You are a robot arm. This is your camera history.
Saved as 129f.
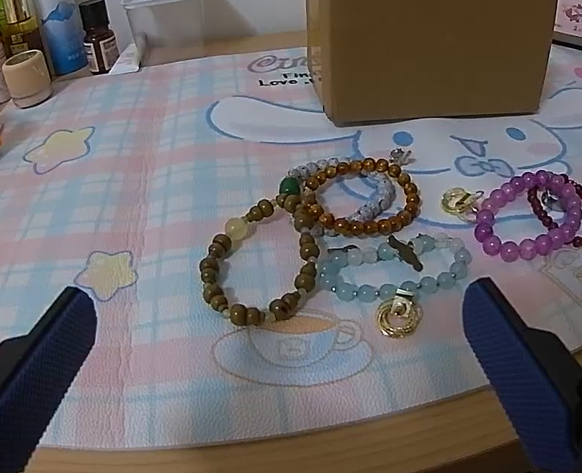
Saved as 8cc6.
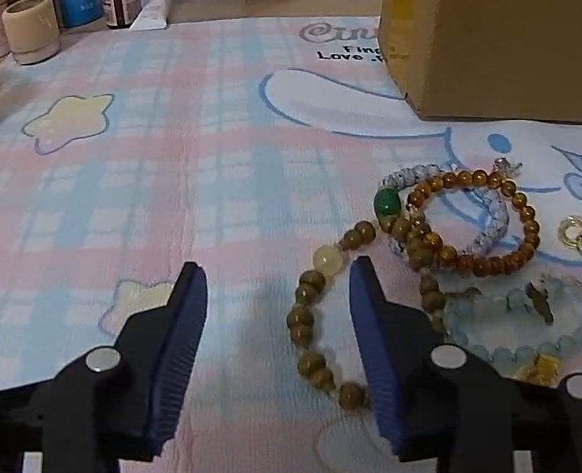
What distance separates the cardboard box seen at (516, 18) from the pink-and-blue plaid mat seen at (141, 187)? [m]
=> I get 0.215 m.
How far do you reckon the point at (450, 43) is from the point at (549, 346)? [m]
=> It's about 0.159 m.
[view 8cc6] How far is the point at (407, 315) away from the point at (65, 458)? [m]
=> Estimated: 0.070 m.
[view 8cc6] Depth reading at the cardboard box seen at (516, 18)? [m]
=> Maybe 0.201 m.
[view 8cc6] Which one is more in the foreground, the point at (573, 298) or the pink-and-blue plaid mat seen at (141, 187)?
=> The point at (573, 298) is closer to the camera.
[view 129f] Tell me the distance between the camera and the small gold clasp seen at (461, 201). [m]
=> Roughly 0.244 m.
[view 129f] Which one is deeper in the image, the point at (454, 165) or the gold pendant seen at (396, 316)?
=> My answer is the point at (454, 165).
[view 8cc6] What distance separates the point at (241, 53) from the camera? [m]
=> It's 0.312 m away.
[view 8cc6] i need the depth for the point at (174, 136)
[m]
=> Maybe 0.239 m.
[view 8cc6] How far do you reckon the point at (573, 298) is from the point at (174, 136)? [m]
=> ~0.214 m
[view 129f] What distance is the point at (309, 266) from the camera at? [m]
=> Roughly 0.207 m from the viewpoint.
